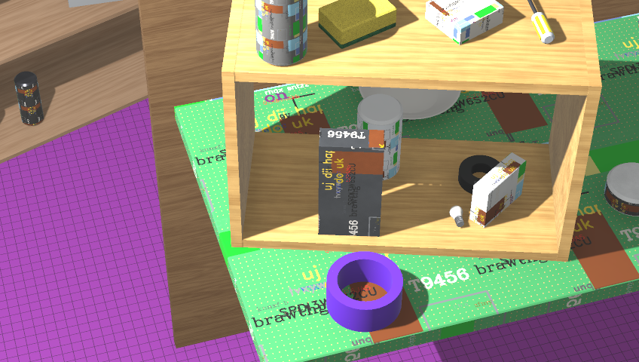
Q: Could you check if the box at pixel <350, 182> is closer to the camera than 1 m? Return JSON.
A: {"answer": false}
Q: Is it the screwdriver at pixel <541, 25> or the surface at <219, 265> that's closer to the camera? Return JSON.
A: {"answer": "screwdriver at pixel <541, 25>"}
Q: From this vantage point, how far off is the bulb at pixel <457, 215>? Report lengths in metres. Return JSON.
A: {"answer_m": 2.08}
